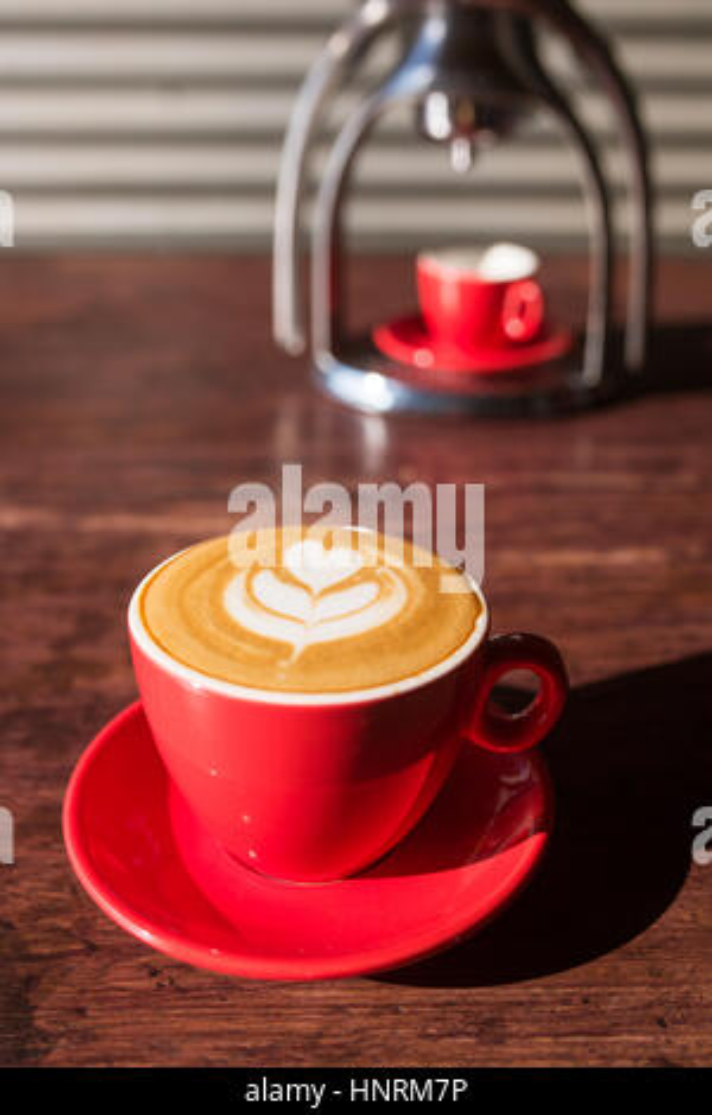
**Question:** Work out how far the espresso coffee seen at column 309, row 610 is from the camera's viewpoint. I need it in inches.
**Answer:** 19.3 in

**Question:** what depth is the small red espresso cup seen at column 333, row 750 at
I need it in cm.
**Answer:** 46.4 cm

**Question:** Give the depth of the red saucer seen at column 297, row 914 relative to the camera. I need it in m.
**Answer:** 0.479 m

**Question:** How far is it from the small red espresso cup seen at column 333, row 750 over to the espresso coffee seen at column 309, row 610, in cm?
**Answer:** 4.5 cm

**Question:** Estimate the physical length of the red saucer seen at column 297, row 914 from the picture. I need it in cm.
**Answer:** 12.6 cm

